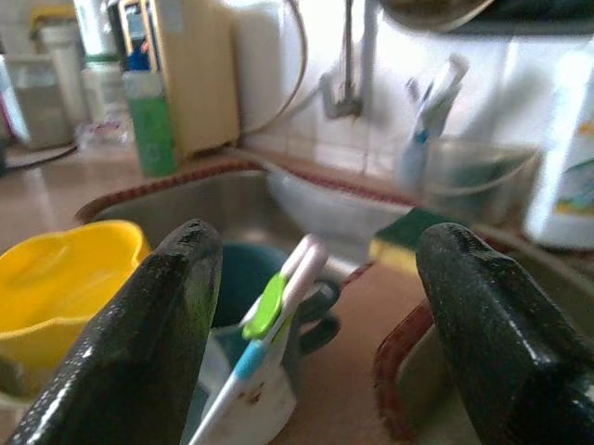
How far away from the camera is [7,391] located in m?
0.22

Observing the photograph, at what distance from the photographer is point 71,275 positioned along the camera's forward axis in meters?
0.28

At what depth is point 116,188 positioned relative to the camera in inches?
23.71

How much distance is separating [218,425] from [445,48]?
0.51 meters

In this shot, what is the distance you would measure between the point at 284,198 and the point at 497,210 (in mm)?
356

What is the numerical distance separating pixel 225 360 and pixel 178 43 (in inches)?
25.03

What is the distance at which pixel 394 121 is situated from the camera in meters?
0.57

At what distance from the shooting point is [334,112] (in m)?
0.57

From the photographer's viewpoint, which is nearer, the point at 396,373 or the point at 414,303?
the point at 396,373

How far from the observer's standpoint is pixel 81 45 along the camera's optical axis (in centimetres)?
99.9

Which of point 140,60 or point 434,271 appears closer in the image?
point 434,271

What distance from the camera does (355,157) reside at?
0.65 m

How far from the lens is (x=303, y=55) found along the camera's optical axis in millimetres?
650

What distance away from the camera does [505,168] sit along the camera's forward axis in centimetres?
40.3

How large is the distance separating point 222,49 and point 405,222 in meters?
0.53

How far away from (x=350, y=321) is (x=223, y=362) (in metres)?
0.15

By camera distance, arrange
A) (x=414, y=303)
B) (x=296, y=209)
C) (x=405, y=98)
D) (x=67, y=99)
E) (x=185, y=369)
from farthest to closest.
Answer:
(x=67, y=99)
(x=296, y=209)
(x=405, y=98)
(x=414, y=303)
(x=185, y=369)

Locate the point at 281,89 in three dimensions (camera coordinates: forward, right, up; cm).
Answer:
(71.7, -2.9, 24.2)

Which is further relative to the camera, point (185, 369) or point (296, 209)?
point (296, 209)

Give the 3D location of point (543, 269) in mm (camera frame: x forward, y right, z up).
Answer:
(386, 257, -56)

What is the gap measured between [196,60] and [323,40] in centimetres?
23.9

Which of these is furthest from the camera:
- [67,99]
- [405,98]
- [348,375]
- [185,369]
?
[67,99]

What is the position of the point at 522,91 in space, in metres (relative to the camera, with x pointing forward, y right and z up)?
(0.446, 0.271, 0.149)
